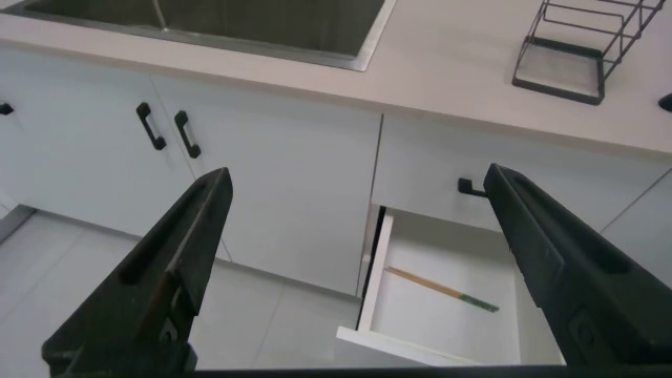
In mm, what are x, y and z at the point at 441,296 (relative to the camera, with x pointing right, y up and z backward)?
(222, -207, -688)

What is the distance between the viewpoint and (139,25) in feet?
1.81

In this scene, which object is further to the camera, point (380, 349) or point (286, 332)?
point (286, 332)

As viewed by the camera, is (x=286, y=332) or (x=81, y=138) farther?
(x=286, y=332)

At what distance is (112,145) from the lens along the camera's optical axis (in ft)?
2.21

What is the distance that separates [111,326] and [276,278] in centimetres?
96.5

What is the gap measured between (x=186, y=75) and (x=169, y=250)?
457 mm

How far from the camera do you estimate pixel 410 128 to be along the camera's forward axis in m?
0.46

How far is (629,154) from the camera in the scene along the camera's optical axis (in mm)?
387

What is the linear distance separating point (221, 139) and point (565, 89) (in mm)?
518

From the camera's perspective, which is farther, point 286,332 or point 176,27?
point 286,332

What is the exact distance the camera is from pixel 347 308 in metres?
0.95

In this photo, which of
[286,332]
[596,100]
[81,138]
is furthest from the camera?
[286,332]

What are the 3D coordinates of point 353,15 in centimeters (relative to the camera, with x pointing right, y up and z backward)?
(3.9, 32.8, -61.6)

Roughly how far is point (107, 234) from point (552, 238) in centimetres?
127.4

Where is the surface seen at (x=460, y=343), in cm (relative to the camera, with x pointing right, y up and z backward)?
(24.2, -28.2, -63.6)

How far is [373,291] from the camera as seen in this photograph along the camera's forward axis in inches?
22.31

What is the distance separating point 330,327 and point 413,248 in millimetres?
350

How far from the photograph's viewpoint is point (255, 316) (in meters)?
0.93

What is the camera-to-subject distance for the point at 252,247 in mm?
852

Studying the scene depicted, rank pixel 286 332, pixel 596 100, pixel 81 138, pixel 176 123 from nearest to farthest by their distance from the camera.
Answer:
1. pixel 596 100
2. pixel 176 123
3. pixel 81 138
4. pixel 286 332

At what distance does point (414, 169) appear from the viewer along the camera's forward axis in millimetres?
523

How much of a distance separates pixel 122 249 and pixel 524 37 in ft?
3.89
